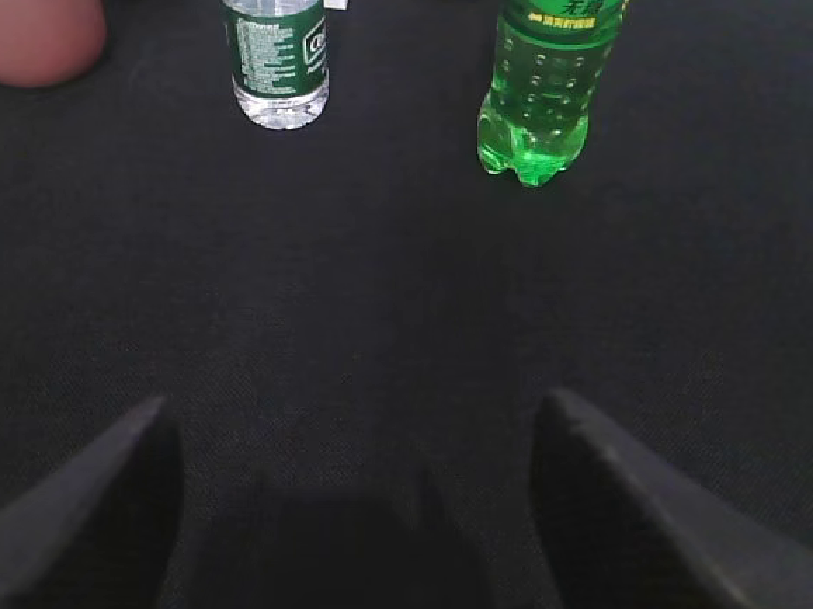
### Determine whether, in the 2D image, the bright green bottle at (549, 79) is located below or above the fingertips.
The bright green bottle at (549, 79) appears above the fingertips in the 2D image.

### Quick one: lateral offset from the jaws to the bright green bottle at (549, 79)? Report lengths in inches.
Best guess: 3.3 in to the right.

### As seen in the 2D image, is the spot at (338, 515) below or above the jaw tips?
The spot at (338, 515) appears below the jaw tips in the 2D image.

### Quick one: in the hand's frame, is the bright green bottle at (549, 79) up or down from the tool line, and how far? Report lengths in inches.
It's 1.5 in up.

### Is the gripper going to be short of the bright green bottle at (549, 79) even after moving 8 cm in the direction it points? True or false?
true

